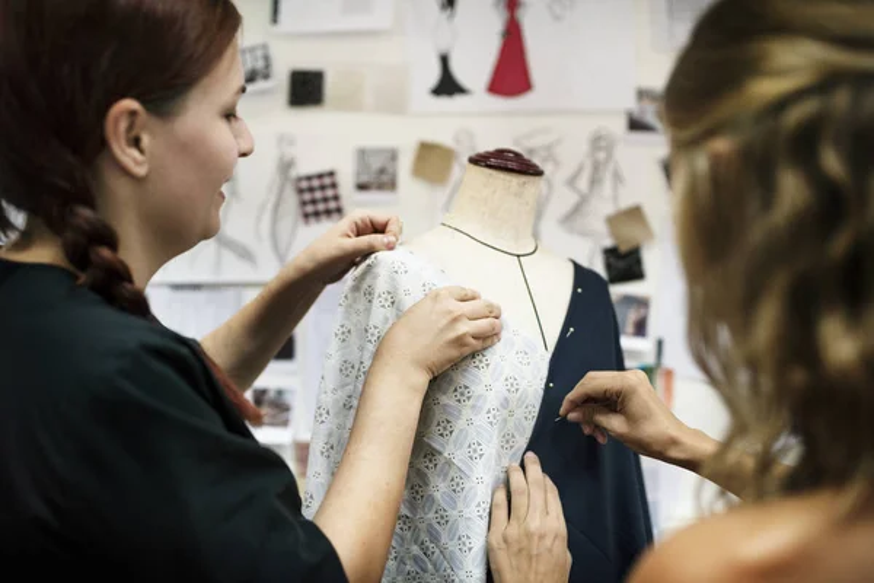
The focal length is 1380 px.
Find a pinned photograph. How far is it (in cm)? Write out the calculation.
Pixel: (376, 175)
Edges: (376, 147), (376, 203)
Size in the image = 203 - 147 = 56 px
Actual size: about 9.4 cm
Depth = focal length * actual size / size in the image = 1380 * 9.4 / 56 = 231.6 cm
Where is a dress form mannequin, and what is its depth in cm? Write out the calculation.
Pixel: (490, 386)
Edges: (469, 159), (490, 579)
Size in the image = sqrt((490 - 469)^2 + (579 - 159)^2) = 421 px
Actual size: about 53.4 cm
Depth = focal length * actual size / size in the image = 1380 * 53.4 / 421 = 175.0 cm
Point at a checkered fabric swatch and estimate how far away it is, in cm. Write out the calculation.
Pixel: (319, 197)
Edges: (313, 174), (325, 219)
Size in the image = sqrt((325 - 313)^2 + (219 - 174)^2) = 47 px
Actual size: about 8.0 cm
Depth = focal length * actual size / size in the image = 1380 * 8.0 / 47 = 234.9 cm
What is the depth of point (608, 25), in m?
2.299
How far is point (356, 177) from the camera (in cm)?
234.9
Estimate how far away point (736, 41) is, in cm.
126.3
